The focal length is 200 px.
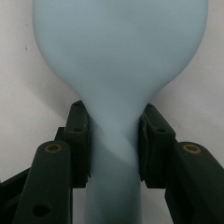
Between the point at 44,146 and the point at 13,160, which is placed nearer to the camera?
the point at 44,146

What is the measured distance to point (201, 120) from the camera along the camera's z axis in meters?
0.118

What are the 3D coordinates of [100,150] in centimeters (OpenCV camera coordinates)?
(-0.5, 1.7, 8.6)

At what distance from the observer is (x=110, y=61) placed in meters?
0.075

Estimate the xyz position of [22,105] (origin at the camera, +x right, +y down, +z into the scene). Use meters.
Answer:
(-0.051, -0.004, 0.110)

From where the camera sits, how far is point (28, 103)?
110 mm

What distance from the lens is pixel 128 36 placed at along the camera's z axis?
7.3cm

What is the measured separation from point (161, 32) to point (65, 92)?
0.201 feet

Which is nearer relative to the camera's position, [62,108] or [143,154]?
[143,154]

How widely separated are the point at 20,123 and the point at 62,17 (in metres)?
0.066

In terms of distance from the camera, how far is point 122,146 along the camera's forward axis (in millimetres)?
86

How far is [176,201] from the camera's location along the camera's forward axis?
0.070 m

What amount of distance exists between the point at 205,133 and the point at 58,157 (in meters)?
0.086

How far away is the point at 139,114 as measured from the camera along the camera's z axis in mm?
88

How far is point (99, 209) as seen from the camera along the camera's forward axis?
0.284ft

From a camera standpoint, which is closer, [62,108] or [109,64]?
[109,64]
